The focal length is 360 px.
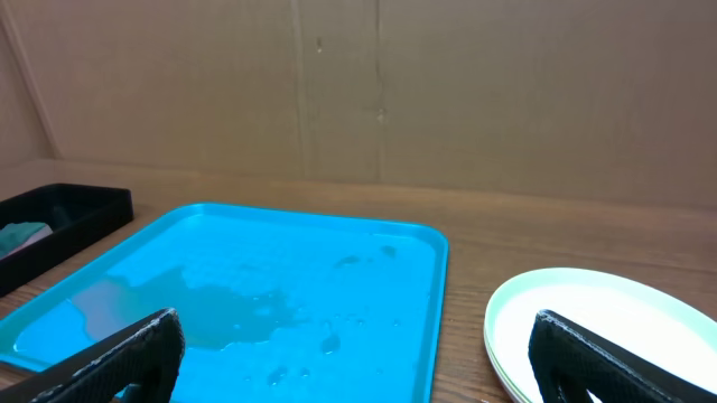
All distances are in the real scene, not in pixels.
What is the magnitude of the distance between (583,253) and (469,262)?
14.0 centimetres

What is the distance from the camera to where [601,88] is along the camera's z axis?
1.658 feet

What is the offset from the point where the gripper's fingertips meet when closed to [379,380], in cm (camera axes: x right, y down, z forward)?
(1.9, 10.9, 19.4)

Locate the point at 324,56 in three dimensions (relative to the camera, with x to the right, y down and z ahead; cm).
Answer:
(-5.2, -24.0, 60.5)

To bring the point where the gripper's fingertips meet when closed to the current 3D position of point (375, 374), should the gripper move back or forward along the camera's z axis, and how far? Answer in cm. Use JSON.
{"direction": "forward", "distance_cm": 19.9}

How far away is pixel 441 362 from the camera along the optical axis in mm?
303

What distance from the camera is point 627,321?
32.0 cm

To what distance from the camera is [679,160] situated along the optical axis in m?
0.510

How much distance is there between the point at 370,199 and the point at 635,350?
389 mm

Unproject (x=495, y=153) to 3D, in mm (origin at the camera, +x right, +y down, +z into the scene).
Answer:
(226, -74, 584)

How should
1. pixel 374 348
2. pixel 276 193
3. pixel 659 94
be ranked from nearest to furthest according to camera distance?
pixel 374 348, pixel 659 94, pixel 276 193

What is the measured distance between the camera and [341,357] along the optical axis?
311mm

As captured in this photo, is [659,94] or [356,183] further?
[356,183]

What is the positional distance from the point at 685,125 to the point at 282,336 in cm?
58.7

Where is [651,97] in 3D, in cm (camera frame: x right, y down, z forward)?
(40.5, -14.0, 49.1)

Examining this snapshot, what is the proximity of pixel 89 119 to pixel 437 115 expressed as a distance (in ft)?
2.555

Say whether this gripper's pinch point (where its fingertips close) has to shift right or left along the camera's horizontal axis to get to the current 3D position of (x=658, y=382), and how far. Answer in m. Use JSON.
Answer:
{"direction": "right", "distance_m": 0.050}

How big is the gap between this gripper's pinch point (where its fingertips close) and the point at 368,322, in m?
0.265

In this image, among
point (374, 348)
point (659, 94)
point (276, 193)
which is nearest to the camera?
point (374, 348)

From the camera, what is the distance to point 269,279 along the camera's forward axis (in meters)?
0.413

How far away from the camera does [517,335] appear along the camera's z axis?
0.314m

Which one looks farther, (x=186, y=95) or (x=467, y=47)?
(x=186, y=95)

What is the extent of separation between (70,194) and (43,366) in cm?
38.9

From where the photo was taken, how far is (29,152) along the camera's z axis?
0.908 m

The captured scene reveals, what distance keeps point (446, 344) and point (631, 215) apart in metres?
0.385

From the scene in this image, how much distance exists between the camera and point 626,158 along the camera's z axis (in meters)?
0.530

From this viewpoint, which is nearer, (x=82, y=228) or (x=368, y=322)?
(x=368, y=322)
